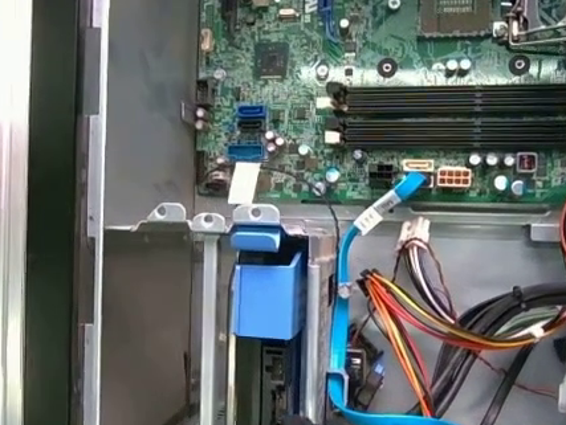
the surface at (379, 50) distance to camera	12.8 in
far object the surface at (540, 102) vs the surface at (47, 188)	the surface at (540, 102)
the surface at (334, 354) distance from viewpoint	10.0 in
